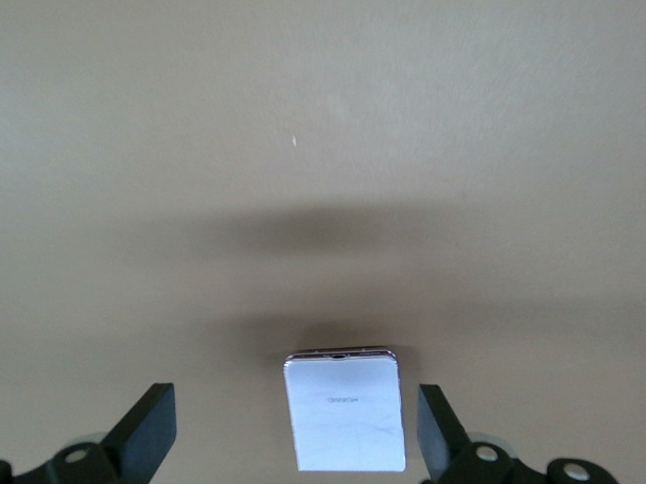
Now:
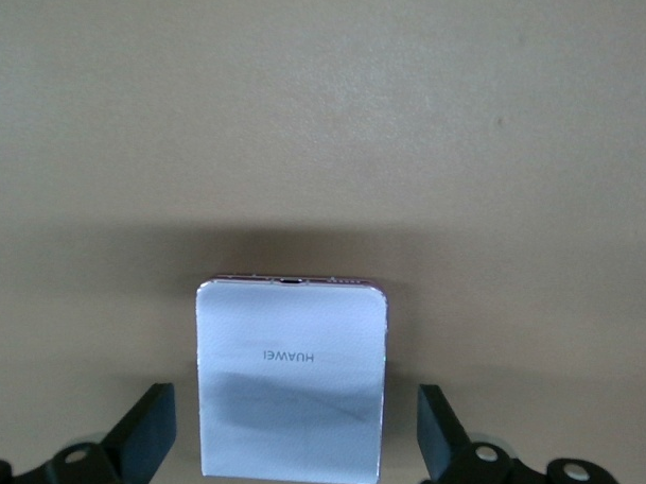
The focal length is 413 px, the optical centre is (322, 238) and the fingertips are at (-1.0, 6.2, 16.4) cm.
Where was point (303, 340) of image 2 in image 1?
[350, 390]
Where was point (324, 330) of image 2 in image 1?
[361, 383]
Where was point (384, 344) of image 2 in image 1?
[398, 387]
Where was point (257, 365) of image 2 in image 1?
[325, 406]
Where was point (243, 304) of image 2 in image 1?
[312, 372]
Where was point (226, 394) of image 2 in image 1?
[308, 423]
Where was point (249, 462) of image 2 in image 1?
[326, 461]
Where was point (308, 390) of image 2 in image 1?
[356, 418]
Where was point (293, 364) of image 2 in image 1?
[345, 404]
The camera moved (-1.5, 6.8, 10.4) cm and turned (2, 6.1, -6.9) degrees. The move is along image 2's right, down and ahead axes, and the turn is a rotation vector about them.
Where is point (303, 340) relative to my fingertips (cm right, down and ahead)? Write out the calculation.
Match in image 1: (350, 390)
Lens distortion: small
With the camera's turn undone = (350, 390) rotated by (-2, -6.1, 6.9) degrees = (287, 406)
Disparity in y = 406 - 340 = 66 px
Pixels from centre = 406 - 238 = 168 px
Depth = (focal length * move down - pixels from centre * move ahead) / disparity = (413 * 6.8 - 168 * 10.4) / 66 = (2808.4 - 1747.2) / 66 = 1061.2 / 66 = 16.1 cm
Right of the camera = (x - centre x) * depth / focal length = (303 - 322) * 16.1 / 413 = -0.7 cm
Down from the camera = (y - centre y) * depth / focal length = (340 - 238) * 16.1 / 413 = 4.0 cm
From the fingertips = (right, down, depth) - fingertips = (-0.7, 4.0, 16.1) - (-1.0, 6.2, 16.4) = (0.3, -2.2, -0.3) cm
Between the fingers? no
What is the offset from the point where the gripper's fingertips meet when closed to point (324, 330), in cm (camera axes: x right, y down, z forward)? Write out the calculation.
Match in image 1: (361, 383)
Lens distortion: small
With the camera's turn undone = (361, 383) rotated by (-2, -6.1, 6.9) degrees = (298, 400)
Disparity in y = 400 - 330 = 70 px
Pixels from centre = 400 - 238 = 162 px
Depth = (focal length * move down - pixels from centre * move ahead) / disparity = (413 * 6.8 - 162 * 10.4) / 70 = (2808.4 - 1684.8) / 70 = 1123.6 / 70 = 16.1 cm
Right of the camera = (x - centre x) * depth / focal length = (324 - 322) * 16.1 / 413 = 0.1 cm
Down from the camera = (y - centre y) * depth / focal length = (330 - 238) * 16.1 / 413 = 3.6 cm
From the fingertips = (right, down, depth) - fingertips = (0.1, 3.6, 16.1) - (-1.0, 6.2, 16.4) = (1.1, -2.6, -0.3) cm
Between the fingers? no
